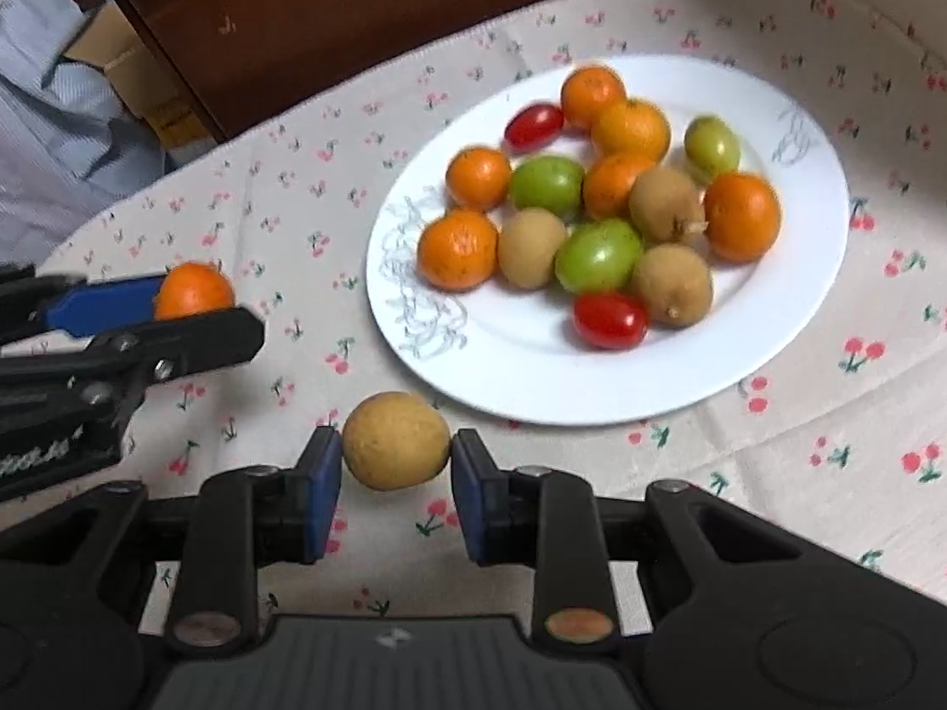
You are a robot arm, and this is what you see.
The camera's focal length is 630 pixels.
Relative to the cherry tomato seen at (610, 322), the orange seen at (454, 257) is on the left in the image.
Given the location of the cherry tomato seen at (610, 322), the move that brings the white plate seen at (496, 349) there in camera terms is 0.034 m to the right, 0.011 m up and 0.026 m back.
